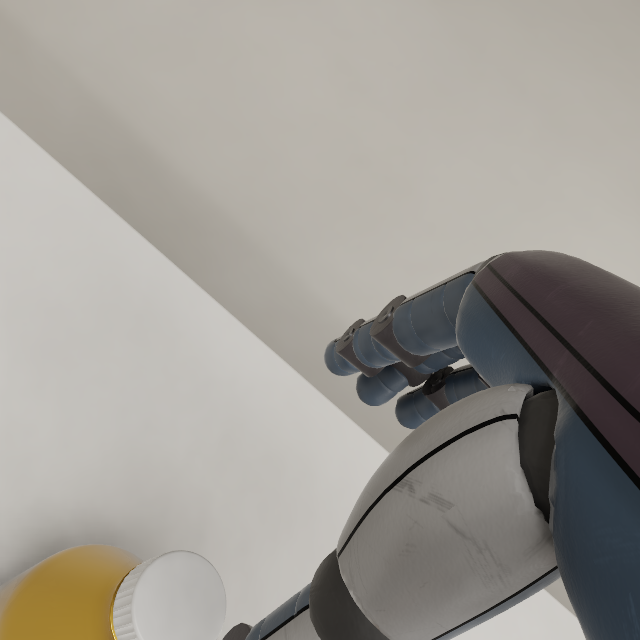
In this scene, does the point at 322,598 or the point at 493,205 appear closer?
the point at 322,598

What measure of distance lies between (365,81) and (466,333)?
48.6 cm

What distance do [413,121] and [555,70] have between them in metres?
0.122

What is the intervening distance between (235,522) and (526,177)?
0.379m

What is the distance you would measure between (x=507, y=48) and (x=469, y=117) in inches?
2.45

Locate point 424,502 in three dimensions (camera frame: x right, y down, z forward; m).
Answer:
(0.013, 0.023, 0.077)

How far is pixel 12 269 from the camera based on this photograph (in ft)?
1.271

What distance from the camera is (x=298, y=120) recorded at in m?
0.585

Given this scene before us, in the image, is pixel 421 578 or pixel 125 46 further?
pixel 125 46

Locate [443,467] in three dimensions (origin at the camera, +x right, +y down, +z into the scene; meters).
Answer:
(0.015, 0.018, 0.077)

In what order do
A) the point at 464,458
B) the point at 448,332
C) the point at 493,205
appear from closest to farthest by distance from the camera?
the point at 464,458 → the point at 448,332 → the point at 493,205

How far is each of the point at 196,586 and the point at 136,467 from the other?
0.189 m

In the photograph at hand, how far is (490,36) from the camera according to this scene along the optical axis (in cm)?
48.4

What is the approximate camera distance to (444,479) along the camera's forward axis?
0.250 feet

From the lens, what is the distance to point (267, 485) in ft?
1.419

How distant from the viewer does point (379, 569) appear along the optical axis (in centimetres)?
8.2

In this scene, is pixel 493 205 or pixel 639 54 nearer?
pixel 639 54

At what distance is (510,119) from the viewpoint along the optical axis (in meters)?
0.518

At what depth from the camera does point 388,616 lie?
0.269ft

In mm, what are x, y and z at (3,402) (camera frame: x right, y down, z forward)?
(-179, 47, 348)

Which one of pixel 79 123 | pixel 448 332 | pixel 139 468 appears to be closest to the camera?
pixel 448 332

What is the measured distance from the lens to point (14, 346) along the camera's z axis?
366 mm

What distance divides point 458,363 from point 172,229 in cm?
37.0
